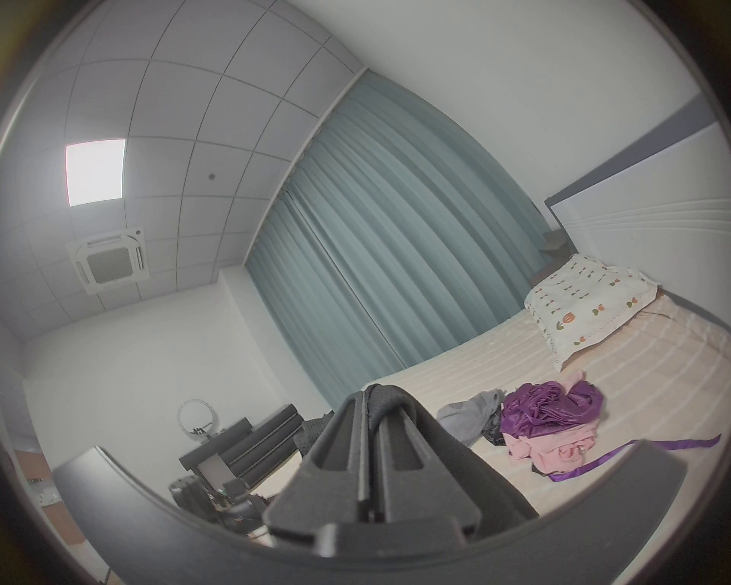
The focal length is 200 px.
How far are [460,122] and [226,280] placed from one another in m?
3.505

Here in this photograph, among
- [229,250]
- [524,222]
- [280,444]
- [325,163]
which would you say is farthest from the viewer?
[229,250]

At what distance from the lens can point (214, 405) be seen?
2043 millimetres

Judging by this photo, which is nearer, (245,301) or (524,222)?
(524,222)

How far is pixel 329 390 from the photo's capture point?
8.900 ft

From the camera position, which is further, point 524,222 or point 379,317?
point 379,317

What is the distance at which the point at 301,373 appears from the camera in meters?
2.806

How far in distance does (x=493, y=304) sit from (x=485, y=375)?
82.0cm

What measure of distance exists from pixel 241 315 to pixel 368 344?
6.494 feet

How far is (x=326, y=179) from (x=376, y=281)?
1.190 metres

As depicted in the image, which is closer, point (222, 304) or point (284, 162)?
point (284, 162)

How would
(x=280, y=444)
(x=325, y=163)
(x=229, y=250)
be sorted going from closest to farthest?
1. (x=325, y=163)
2. (x=280, y=444)
3. (x=229, y=250)

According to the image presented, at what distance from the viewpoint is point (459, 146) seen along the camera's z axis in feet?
3.965

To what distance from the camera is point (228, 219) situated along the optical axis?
2.107 metres

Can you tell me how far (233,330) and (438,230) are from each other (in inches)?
125.31

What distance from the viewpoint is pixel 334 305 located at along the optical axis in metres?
2.210

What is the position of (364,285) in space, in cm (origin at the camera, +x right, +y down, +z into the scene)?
(0.1, -7.1, 193.9)

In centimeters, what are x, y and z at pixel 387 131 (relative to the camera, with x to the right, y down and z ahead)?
(19.9, -142.7, 143.7)

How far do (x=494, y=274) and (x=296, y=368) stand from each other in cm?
281.1

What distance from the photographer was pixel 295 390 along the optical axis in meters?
2.607

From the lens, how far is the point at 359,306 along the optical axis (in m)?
2.037

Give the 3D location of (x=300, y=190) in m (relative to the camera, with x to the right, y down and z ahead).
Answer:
(-0.745, -1.193, 2.086)

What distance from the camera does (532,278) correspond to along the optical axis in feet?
3.802
